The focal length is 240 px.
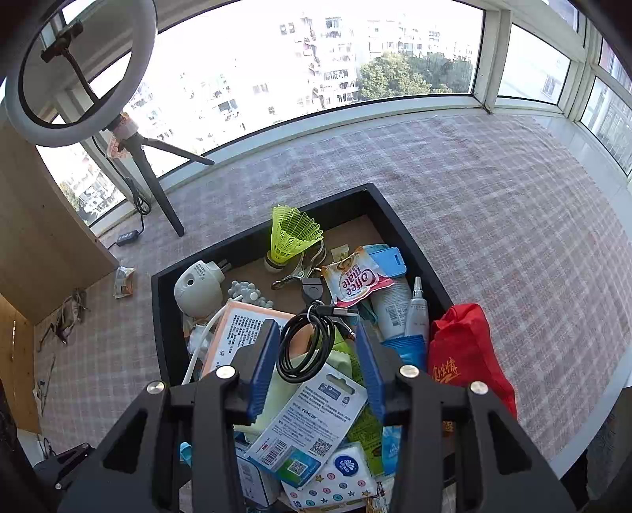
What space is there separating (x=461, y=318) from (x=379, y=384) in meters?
0.13

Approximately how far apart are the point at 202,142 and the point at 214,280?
325 mm

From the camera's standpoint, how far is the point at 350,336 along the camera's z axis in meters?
0.22

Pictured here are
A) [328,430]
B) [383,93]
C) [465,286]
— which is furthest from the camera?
[383,93]

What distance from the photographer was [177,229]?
0.36 metres

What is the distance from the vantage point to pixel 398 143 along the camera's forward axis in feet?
1.30

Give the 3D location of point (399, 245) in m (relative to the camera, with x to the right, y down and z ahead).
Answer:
(0.094, -0.020, 0.262)

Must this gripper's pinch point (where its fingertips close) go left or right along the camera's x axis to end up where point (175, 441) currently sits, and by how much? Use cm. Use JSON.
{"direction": "left", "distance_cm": 4.3}

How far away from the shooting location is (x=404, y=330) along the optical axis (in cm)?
22.1

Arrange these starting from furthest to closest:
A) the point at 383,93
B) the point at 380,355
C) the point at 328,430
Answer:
the point at 383,93, the point at 328,430, the point at 380,355

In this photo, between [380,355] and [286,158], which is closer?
[380,355]

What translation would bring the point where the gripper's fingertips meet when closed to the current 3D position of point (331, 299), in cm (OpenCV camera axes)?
(1.4, 0.0, 11.6)

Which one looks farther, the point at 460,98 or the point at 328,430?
the point at 460,98

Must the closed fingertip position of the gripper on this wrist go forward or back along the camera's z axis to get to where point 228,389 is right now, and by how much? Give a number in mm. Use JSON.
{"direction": "back", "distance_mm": 63}

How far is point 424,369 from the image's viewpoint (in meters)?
0.18

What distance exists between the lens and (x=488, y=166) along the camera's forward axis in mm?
349

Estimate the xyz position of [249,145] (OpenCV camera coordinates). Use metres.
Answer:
(-0.134, -0.235, 0.429)

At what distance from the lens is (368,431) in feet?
0.54

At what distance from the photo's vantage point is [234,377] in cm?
7.0

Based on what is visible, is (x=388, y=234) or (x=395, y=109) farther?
(x=395, y=109)

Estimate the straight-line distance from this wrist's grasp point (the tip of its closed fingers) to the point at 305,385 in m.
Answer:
0.08

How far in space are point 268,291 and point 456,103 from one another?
63.2 cm

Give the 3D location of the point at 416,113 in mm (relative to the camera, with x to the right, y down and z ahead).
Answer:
(230, -347, 446)

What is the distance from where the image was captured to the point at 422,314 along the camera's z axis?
0.22m

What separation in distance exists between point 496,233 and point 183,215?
0.52 metres

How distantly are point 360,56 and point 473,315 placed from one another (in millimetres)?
490

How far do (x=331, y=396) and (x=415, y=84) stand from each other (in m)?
0.62
